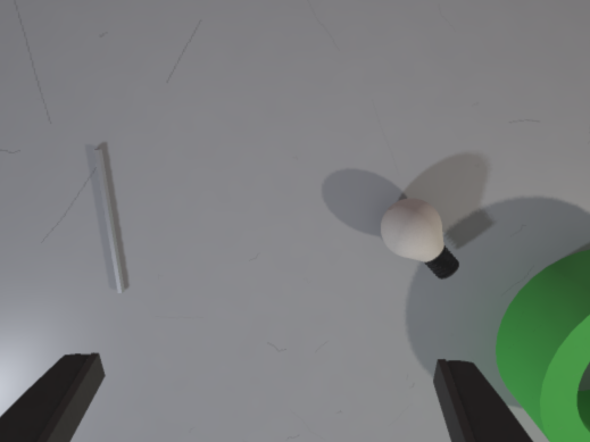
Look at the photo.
Q1. What's the camera depth reading for the bulb seen at x=417, y=235? Give it in inches. Answer in JSON.
A1. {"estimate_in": 8.4}

Q2. What distance is there between the point at x=317, y=236 and the point at x=473, y=40? Give it in inches. Answer in JSON.
A2. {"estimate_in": 4.8}

Q3. How far is the point at x=473, y=40 from me, looking through this camera? Give it in inches. Answer in JSON.
A3. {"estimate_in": 8.7}

